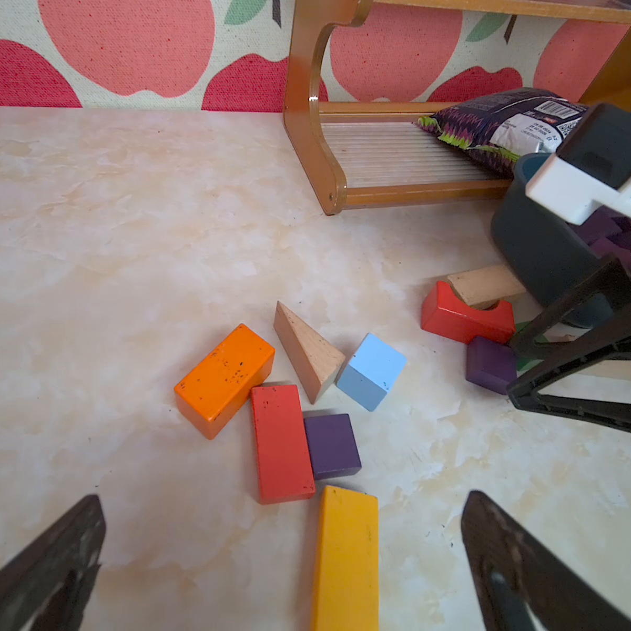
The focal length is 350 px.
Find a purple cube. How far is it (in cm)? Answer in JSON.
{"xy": [335, 461], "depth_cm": 20.1}
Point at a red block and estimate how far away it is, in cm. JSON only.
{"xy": [283, 452], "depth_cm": 19.8}
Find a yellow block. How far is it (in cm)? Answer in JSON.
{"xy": [346, 583], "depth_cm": 16.6}
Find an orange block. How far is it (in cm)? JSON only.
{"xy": [213, 390], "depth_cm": 20.1}
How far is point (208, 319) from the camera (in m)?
0.265
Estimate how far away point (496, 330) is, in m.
0.255
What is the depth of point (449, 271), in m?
0.326
